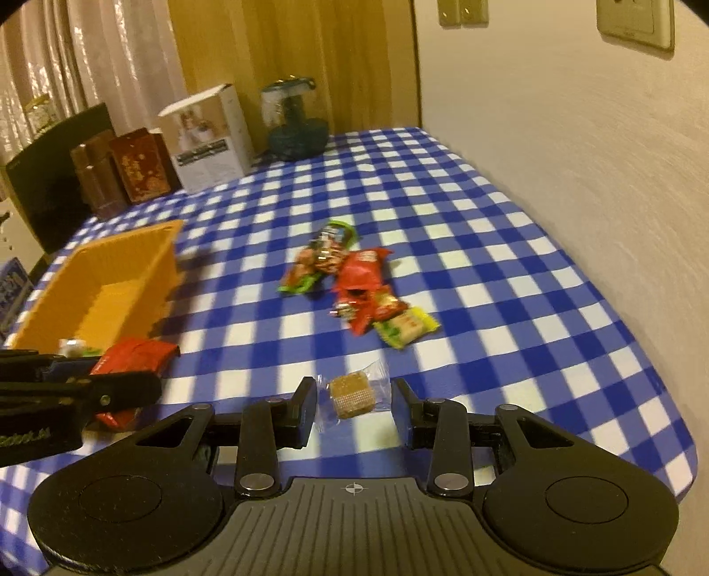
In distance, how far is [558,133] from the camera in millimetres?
276

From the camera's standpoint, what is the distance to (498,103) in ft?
1.216

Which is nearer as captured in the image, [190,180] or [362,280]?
[362,280]

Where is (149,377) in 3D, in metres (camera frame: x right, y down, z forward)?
(-0.109, 0.038, 0.151)

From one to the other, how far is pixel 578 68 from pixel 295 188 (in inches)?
17.60

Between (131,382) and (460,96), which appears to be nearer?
(131,382)

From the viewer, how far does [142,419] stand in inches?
9.39

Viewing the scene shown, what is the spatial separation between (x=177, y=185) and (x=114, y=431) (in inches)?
23.20

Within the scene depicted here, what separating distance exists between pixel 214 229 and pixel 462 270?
1.169 ft

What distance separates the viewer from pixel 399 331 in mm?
265

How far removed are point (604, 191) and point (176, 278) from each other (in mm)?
500

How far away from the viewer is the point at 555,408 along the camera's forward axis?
203mm

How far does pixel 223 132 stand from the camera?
0.519 metres

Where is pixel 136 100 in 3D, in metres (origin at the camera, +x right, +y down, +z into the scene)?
(-1.051, -1.002, 1.118)

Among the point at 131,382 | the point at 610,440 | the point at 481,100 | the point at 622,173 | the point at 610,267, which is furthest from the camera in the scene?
the point at 481,100

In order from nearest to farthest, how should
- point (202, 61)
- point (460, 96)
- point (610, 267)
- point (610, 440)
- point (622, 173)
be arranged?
point (610, 440)
point (622, 173)
point (610, 267)
point (460, 96)
point (202, 61)

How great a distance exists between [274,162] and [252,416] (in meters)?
0.656

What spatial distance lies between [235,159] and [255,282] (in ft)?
1.144

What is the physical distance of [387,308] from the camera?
27.8 centimetres

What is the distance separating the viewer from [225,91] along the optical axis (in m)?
0.505

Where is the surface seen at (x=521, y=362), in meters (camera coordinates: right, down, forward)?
(0.134, 0.044, 0.238)

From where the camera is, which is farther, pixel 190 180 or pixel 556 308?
pixel 190 180

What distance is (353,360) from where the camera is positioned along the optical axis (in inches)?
10.41
